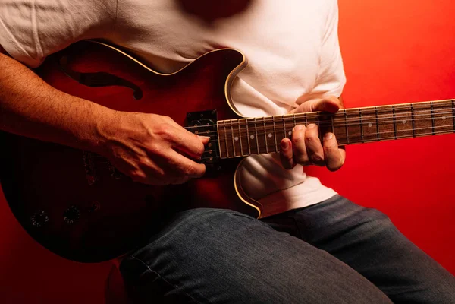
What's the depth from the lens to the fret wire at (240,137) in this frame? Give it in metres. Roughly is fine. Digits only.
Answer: 0.72
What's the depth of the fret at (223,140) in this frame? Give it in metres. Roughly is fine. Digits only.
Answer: 0.72
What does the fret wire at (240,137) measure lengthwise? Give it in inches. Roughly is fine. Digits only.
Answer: 2
